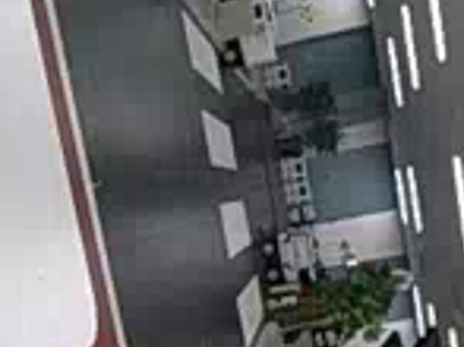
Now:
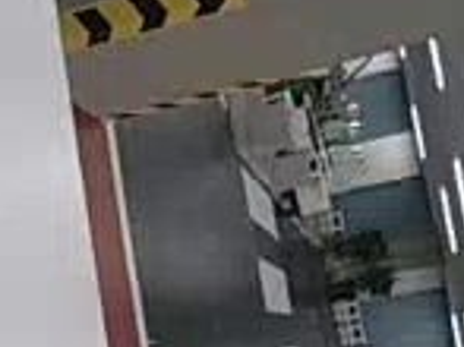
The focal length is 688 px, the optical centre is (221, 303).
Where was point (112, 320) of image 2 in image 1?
hidden
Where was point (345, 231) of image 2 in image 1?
[291, 85]
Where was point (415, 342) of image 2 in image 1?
[359, 198]
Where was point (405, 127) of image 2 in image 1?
out of view
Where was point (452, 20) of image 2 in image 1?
out of view
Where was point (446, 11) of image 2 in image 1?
out of view
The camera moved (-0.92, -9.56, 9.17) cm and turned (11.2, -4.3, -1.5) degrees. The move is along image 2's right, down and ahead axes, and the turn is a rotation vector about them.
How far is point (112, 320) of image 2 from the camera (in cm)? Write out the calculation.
Same point in image 1: hidden, so can't triangulate
Depth ~ 298.9 cm
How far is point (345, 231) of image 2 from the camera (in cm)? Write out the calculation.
Same point in image 1: (291, 85)
Lens distortion: small
With the camera's turn undone = (291, 85) rotated by (-11.2, 4.3, 1.5) degrees = (344, 227)
Parallax in y = 227 - 231 = -4 px, too small to triangulate
Depth ~ 1100.2 cm
